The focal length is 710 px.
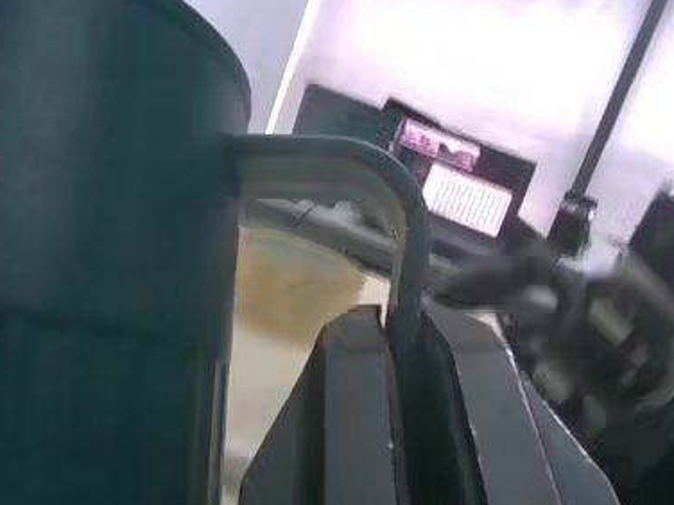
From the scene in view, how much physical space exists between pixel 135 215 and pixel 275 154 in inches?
0.92

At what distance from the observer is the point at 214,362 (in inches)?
3.70

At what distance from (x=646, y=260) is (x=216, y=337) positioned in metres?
0.236

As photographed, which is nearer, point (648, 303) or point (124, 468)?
point (124, 468)

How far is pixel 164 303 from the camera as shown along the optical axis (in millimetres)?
86

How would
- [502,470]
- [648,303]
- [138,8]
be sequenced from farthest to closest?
[648,303] > [138,8] > [502,470]

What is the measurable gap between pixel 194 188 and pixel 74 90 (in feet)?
0.062

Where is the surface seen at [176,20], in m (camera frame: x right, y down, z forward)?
(-0.021, -0.030, 0.093)

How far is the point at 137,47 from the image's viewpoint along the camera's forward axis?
0.088m

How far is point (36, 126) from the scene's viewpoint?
0.078m

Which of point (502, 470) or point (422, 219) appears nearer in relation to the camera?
point (502, 470)

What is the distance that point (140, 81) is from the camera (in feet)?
0.288

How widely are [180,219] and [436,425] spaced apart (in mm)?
41

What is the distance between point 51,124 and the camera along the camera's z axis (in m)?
0.079

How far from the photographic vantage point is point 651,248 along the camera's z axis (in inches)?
11.10

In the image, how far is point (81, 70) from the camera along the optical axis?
3.24 inches

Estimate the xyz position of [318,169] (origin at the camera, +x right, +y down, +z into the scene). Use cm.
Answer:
(-0.3, -1.1, 9.9)

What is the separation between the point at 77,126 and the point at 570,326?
261 mm

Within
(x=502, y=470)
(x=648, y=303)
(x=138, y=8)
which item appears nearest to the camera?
(x=502, y=470)

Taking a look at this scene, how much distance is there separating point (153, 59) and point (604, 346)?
10.07 inches

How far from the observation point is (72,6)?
0.082 m

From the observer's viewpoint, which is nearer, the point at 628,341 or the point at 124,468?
the point at 124,468

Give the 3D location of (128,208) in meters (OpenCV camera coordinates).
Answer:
(-0.025, -0.005, 0.084)
